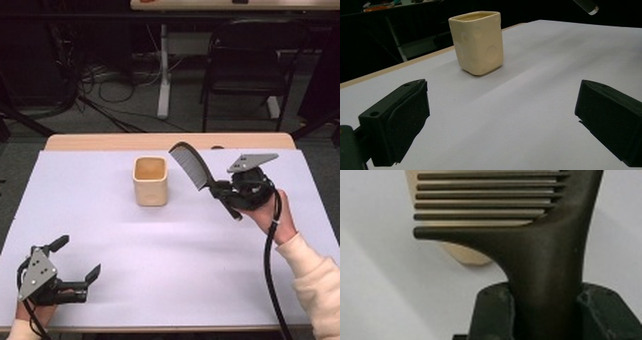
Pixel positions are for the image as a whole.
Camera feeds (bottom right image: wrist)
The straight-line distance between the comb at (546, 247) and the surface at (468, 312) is 18.6 cm.
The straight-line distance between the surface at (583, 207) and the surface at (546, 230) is 1.0 cm.
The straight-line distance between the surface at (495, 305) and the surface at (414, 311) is 19.1 cm.
